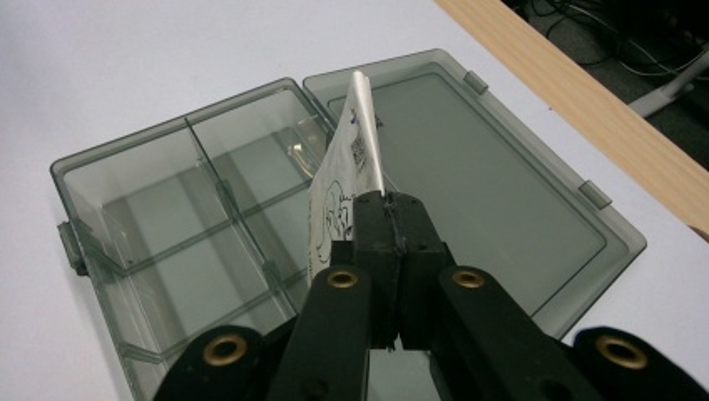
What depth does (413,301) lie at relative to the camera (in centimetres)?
7.6

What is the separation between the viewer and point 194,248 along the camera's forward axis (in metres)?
0.198

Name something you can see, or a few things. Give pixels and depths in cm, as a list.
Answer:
- packet [348, 179]: 12.1 cm
- divided tray [168, 226]: 20.3 cm
- lid [485, 192]: 23.5 cm

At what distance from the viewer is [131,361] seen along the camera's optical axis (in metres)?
0.137

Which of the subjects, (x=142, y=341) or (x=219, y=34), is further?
(x=219, y=34)

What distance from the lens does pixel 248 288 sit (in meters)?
0.191

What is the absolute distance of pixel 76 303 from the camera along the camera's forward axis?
179 mm

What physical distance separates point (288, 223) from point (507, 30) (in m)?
0.303

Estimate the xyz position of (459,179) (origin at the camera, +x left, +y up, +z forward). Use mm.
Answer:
(-69, 14, 238)

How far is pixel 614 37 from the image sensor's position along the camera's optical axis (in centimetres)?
148.2

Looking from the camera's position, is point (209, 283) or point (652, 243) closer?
point (209, 283)

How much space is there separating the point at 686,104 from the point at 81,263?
71.73 inches

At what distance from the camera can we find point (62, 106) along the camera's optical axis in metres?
0.234

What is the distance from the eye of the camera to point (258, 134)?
0.234m

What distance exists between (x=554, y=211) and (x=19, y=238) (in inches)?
12.18

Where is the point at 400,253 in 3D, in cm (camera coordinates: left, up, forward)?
(-1.0, -1.1, 7.6)

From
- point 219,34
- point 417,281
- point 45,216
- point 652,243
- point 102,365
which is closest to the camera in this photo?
point 417,281

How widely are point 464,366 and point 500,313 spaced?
11 mm
